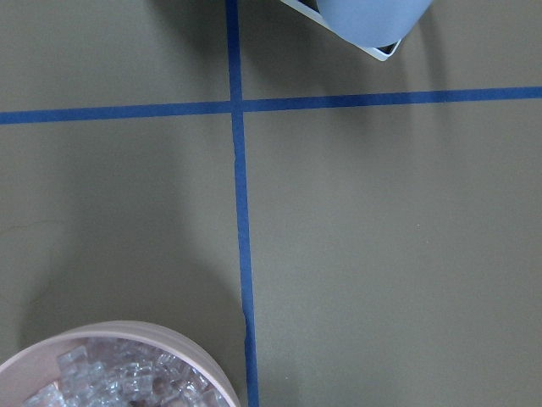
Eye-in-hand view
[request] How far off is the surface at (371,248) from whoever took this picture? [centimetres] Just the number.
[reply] 35.2
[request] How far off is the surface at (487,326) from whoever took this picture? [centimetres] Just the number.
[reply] 36.1
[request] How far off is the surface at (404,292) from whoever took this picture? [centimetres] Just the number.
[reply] 35.6
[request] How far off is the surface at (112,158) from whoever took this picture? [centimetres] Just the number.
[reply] 33.7
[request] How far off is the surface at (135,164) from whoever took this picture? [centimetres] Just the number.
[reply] 33.9
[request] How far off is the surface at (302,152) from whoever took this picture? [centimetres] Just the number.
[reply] 34.3
